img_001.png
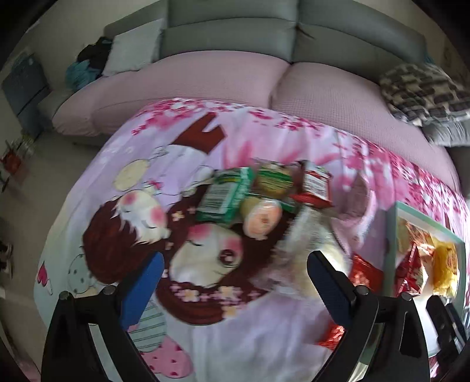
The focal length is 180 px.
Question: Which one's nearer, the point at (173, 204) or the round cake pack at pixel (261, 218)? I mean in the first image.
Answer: Going with the round cake pack at pixel (261, 218).

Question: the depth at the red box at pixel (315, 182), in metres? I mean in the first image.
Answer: Around 0.206 meters.

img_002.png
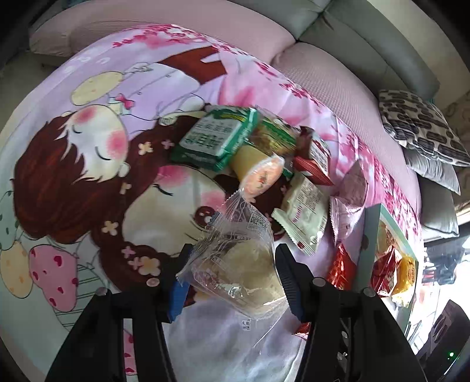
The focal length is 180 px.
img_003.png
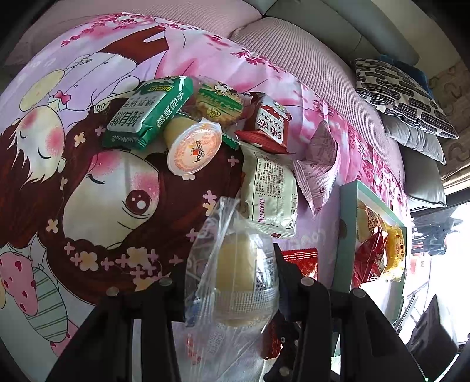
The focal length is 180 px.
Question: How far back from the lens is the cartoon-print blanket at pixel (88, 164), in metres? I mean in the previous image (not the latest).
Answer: 0.117 meters or so.

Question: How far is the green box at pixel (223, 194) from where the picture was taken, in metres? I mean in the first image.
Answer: I'd say 0.198 meters.

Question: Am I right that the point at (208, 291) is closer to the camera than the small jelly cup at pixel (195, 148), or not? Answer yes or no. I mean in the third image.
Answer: Yes

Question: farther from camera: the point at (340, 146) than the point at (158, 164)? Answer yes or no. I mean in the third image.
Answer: Yes

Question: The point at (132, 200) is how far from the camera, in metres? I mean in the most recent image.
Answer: About 0.119 meters.

